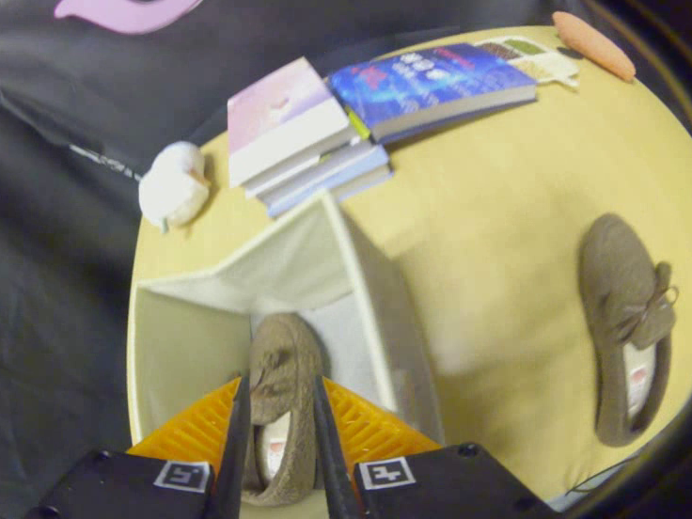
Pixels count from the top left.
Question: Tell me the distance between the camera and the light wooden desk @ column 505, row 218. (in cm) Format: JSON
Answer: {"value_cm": 29.3}

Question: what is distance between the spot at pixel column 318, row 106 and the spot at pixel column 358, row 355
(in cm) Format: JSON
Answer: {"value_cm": 32.2}

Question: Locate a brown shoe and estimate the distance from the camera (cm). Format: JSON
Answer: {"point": [279, 387], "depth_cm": 24.4}

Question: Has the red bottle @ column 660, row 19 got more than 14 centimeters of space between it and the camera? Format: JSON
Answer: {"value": null}

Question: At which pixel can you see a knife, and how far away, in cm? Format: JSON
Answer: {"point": null, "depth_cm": null}

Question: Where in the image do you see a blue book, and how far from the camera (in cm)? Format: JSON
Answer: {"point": [430, 86], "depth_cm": 31.9}

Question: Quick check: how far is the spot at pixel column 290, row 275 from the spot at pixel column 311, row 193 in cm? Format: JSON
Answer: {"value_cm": 16.4}

